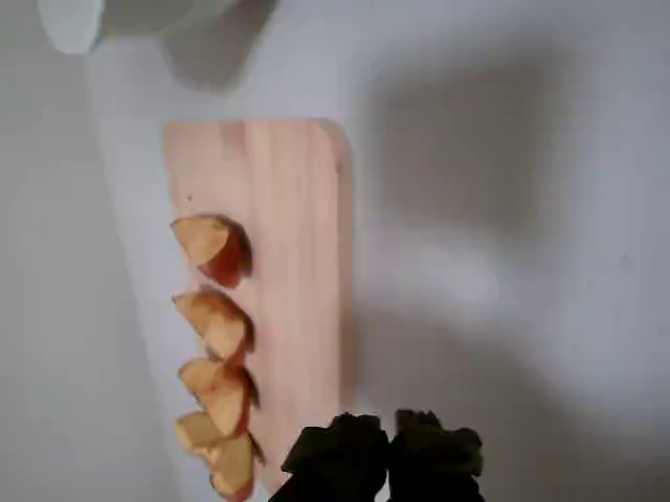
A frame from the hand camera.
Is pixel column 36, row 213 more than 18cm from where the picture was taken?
Yep
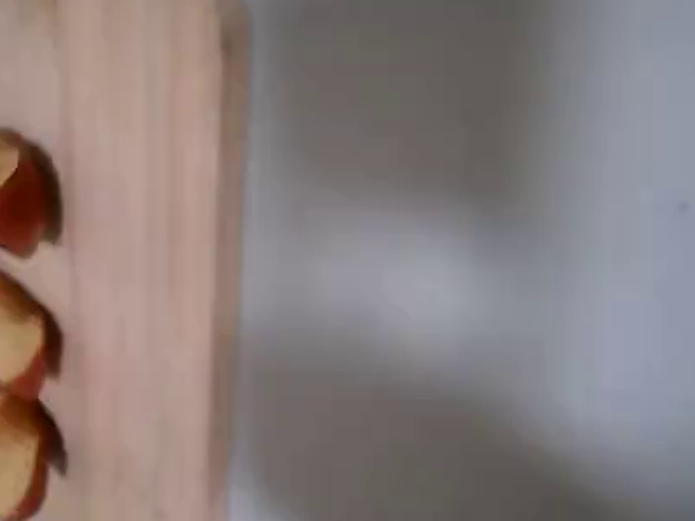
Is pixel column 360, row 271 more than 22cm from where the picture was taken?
Nope
